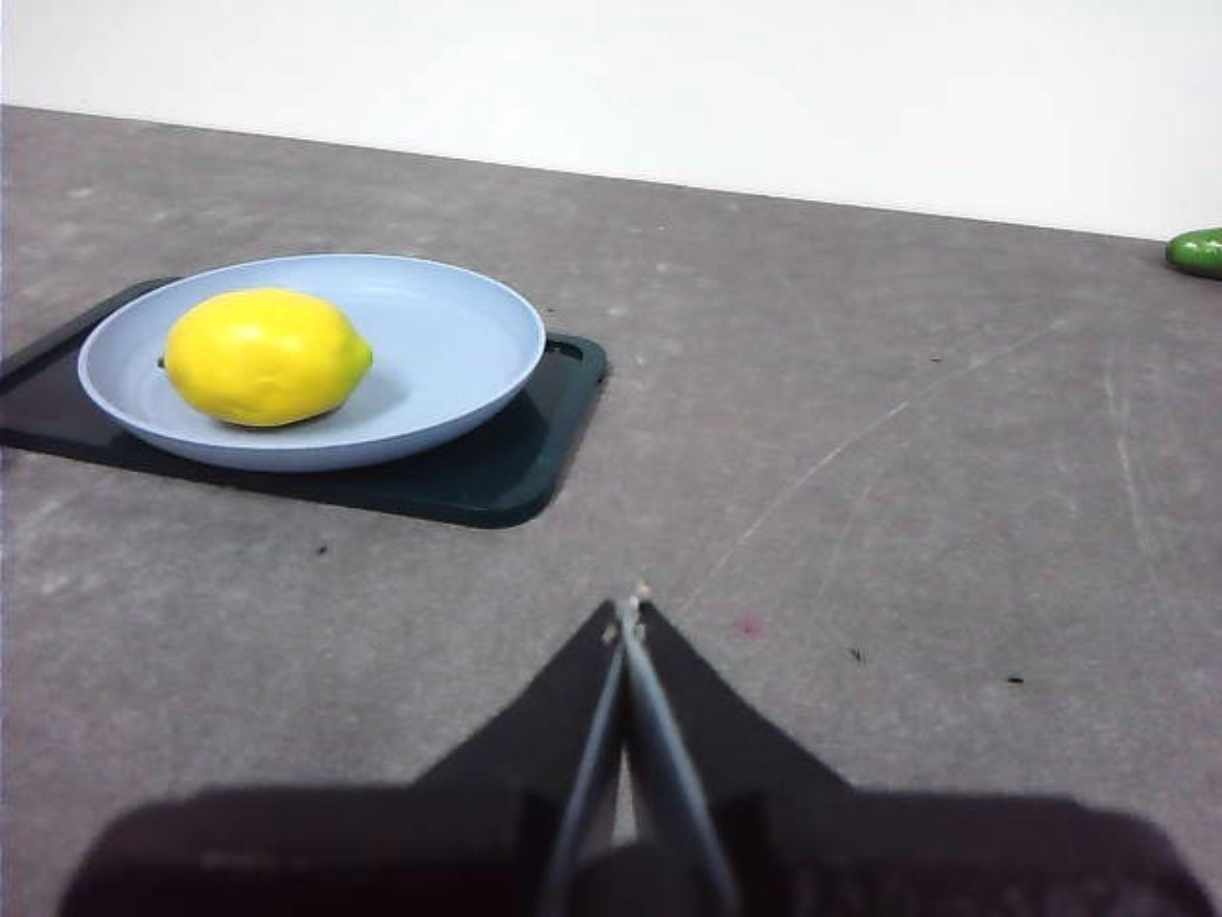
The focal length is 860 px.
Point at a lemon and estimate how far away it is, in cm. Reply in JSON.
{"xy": [270, 354], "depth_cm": 34.4}
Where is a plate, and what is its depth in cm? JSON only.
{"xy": [455, 339], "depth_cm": 44.8}
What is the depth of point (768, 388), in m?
0.458
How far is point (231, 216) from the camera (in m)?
0.614
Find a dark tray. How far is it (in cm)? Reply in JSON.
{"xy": [489, 478], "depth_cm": 36.2}
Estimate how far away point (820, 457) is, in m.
0.404
